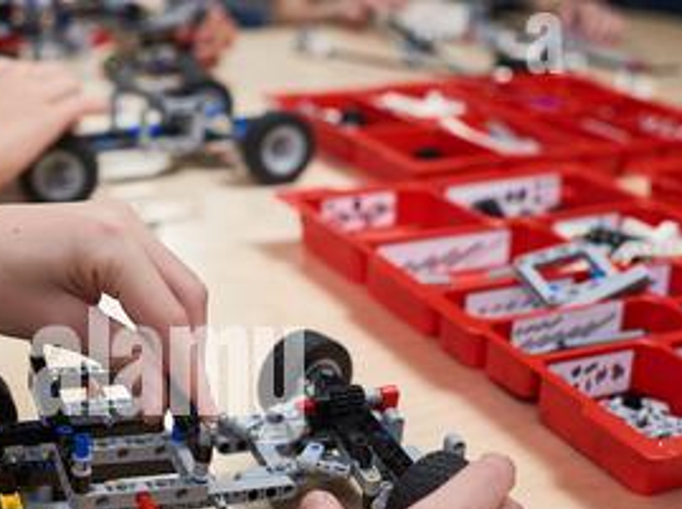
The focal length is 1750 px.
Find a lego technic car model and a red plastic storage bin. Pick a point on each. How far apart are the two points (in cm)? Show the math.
Lego technic car model: pixel (133, 469), depth ≈ 76.5 cm
Red plastic storage bin: pixel (368, 221), depth ≈ 103.9 cm
Offset in the image plane ≈ 19.3 cm
Depth offset = 103.9 − 76.5 = 27.4 cm
Distance = √(offset in the image plane² + depth offset²) = √(19.3² + 27.4²) = 33.5 cm
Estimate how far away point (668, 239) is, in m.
0.977
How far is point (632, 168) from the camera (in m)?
1.140
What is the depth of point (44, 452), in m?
0.743
